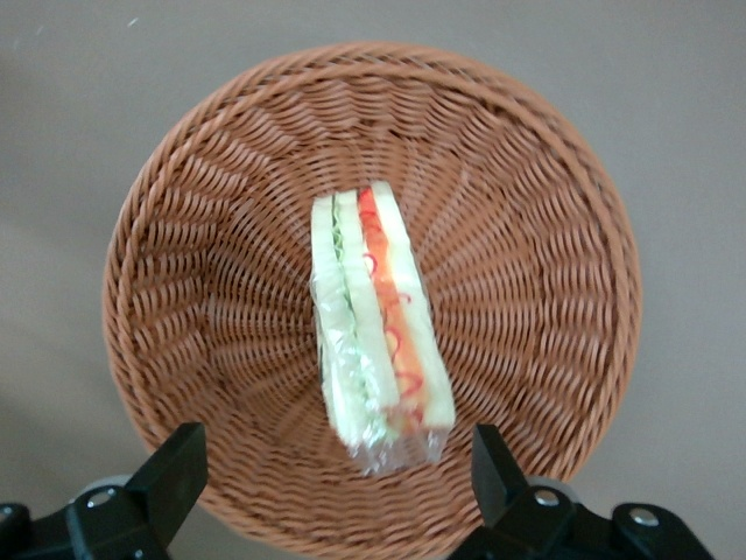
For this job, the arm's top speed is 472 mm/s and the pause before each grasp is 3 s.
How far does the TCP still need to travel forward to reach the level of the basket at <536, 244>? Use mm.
129
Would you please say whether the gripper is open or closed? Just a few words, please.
It is open
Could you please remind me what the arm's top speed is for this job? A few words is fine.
472 mm/s
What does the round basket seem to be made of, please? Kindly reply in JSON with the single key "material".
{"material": "woven wicker"}
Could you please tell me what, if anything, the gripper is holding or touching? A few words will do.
Nothing
